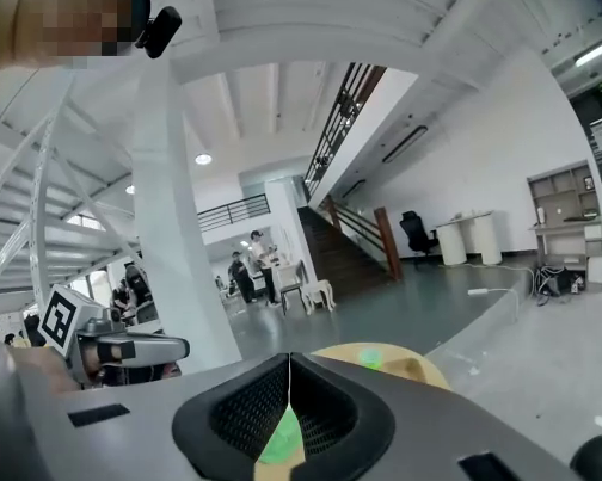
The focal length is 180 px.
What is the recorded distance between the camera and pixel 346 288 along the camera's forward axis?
292.7cm

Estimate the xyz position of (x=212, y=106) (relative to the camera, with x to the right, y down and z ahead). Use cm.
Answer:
(-261.2, -409.5, 452.9)

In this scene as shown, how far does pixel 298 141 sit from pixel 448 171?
5.511m

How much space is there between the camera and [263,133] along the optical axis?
653.9 cm

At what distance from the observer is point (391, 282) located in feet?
9.343

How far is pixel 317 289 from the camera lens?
2543 millimetres

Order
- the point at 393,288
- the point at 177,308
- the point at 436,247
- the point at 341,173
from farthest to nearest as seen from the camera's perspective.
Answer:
the point at 341,173 → the point at 436,247 → the point at 393,288 → the point at 177,308

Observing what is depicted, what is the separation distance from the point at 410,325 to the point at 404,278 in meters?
1.640

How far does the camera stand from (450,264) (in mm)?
2553

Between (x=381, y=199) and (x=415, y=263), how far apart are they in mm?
1970

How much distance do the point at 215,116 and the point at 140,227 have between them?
620.0cm

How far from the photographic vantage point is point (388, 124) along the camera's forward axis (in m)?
2.356

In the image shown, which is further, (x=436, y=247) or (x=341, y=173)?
(x=341, y=173)

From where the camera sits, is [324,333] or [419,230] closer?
[324,333]

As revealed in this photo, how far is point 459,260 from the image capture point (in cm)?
244.9

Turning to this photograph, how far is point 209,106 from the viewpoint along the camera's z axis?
4.496 metres

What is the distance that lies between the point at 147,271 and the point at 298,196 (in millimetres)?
6924

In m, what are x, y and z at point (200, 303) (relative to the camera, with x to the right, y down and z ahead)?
(-0.402, 0.244, 0.629)

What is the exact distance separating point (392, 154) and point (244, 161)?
16.950ft

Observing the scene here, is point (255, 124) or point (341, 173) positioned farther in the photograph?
point (255, 124)

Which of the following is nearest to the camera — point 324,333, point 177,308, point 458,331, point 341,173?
point 177,308

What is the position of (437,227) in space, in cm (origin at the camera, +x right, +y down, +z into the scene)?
(235.6, -27.8, 271.4)

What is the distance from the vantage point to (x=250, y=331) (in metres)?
2.383
